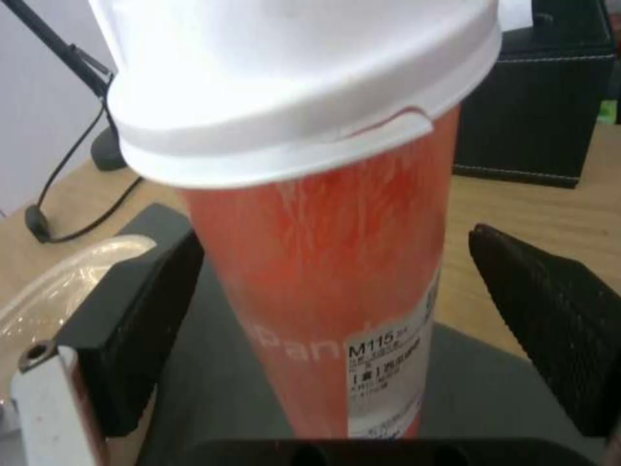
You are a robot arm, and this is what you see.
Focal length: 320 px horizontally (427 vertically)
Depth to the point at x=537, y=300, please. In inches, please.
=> Roughly 3.4 inches from the viewpoint.
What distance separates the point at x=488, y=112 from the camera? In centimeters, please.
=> Roughly 27.2 centimeters from the viewpoint.
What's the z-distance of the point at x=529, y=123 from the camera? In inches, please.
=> Depth: 10.3 inches.
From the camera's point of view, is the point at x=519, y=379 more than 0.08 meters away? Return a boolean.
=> True
